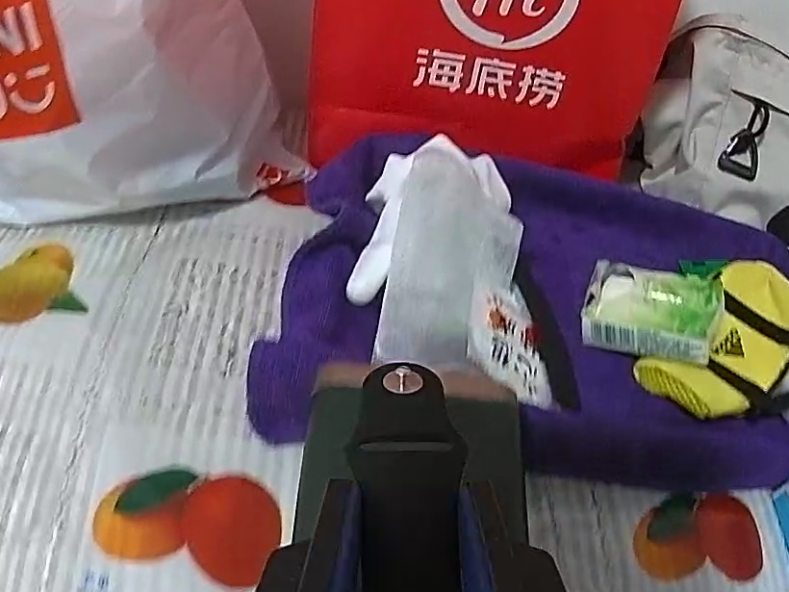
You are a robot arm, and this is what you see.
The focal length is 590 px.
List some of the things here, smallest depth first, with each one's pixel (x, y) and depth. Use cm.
white glove: [369, 273]; 28.0 cm
green tissue packet: [636, 311]; 30.2 cm

